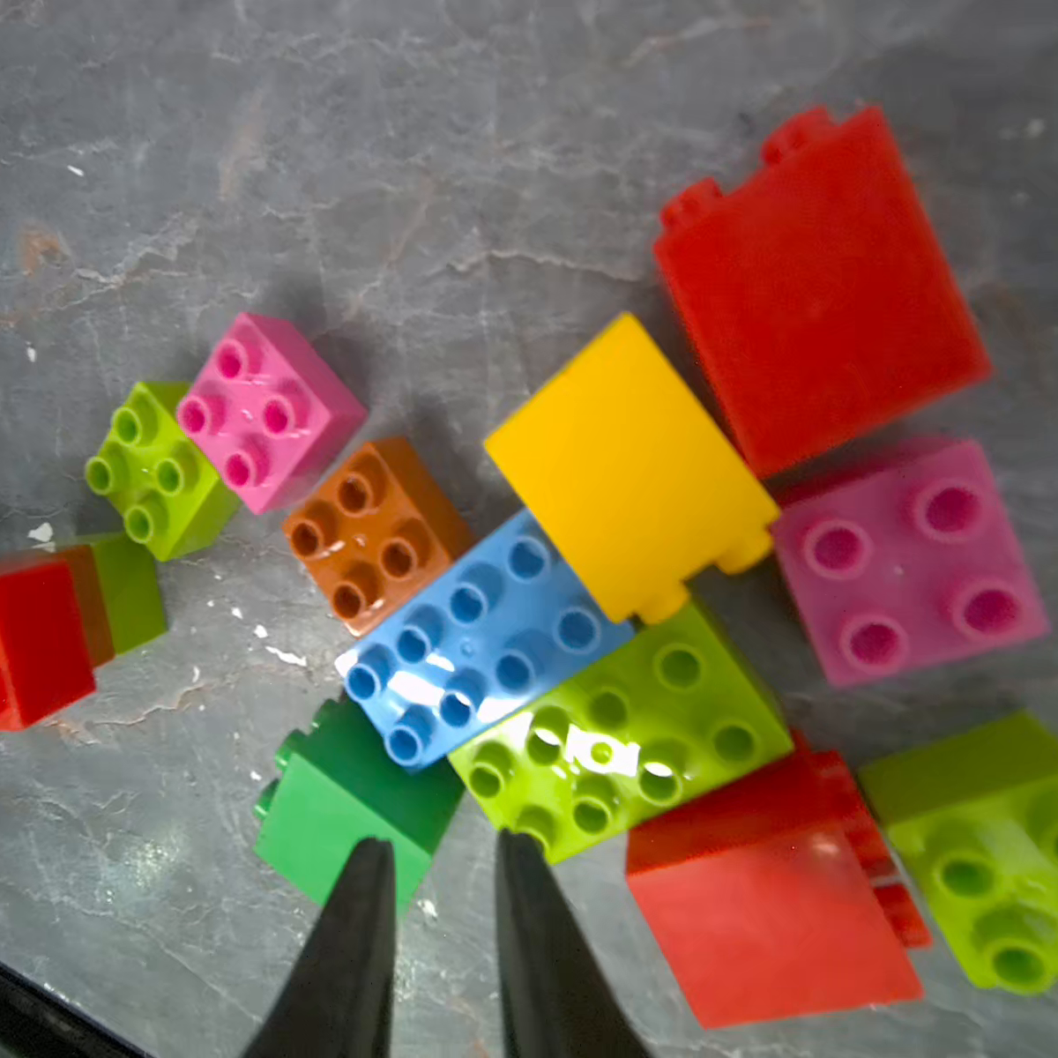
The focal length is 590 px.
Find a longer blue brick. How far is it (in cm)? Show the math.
Pixel: (503, 626)
Edge pixels: (429, 585), (521, 706)
Span in the image = √((521 − 429)² + (706 − 585)²) = 152 px
Physical span ≈ 3.0 cm
Depth = focal length × physical span ÷ span in the image = 590 × 3.0 ÷ 152 = 11.6 cm
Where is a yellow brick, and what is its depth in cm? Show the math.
Pixel: (639, 490)
Edge pixels: (555, 376), (698, 570)
Span in the image = √((698 − 555)² + (570 − 376)²) = 241 px
Physical span ≈ 3.9 cm
Depth = focal length × physical span ÷ span in the image = 590 × 3.9 ÷ 241 = 9.5 cm
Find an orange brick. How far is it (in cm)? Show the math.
Pixel: (375, 534)
Edge pixels: (314, 579), (435, 484)
Span in the image = √((435 − 314)² + (579 − 484)²) = 154 px
Physical span ≈ 3.5 cm
Depth = focal length × physical span ÷ span in the image = 590 × 3.5 ÷ 154 = 13.4 cm
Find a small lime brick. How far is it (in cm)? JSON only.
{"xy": [152, 472], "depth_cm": 15.1}
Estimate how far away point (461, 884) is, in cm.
16.4
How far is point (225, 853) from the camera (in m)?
0.194
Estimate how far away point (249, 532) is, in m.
0.168
